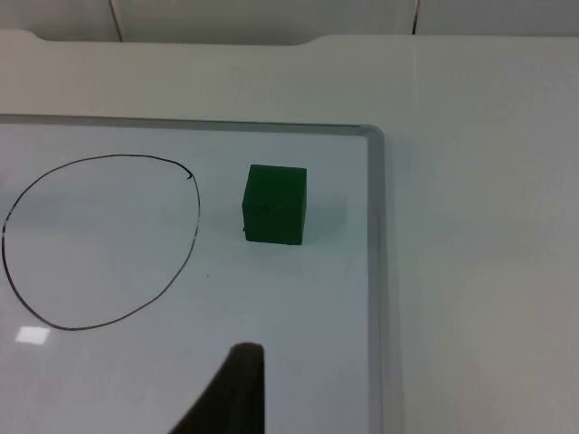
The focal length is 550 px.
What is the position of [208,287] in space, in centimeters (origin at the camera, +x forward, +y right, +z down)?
(45.9, -6.7, 4.6)

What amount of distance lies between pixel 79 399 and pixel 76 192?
220 millimetres

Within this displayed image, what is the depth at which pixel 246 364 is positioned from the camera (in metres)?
0.103

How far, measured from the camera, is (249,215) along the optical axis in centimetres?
46.0

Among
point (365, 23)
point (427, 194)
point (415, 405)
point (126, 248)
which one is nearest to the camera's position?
point (415, 405)

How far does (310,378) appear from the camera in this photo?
40.2 centimetres

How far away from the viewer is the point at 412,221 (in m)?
0.504

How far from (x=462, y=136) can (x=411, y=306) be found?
8.95 inches

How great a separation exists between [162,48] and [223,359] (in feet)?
1.521

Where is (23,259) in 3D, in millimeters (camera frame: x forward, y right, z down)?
(487, -231, 23)

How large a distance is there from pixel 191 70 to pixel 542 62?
1.389 ft

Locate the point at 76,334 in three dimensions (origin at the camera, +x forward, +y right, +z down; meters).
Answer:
(0.435, -0.166, 0.080)

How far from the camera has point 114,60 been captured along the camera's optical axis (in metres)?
0.702

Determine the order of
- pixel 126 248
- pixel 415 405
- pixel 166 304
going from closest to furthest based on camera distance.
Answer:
pixel 415 405 < pixel 166 304 < pixel 126 248

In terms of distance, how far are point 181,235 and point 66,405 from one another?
0.170 m

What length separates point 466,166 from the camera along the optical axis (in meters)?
0.550

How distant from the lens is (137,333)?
433 millimetres

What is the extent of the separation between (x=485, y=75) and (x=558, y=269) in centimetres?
28.7

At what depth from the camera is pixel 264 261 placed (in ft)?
1.558

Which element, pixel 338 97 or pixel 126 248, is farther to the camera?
pixel 338 97

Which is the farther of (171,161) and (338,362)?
(171,161)

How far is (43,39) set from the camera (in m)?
0.785

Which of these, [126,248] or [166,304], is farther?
[126,248]
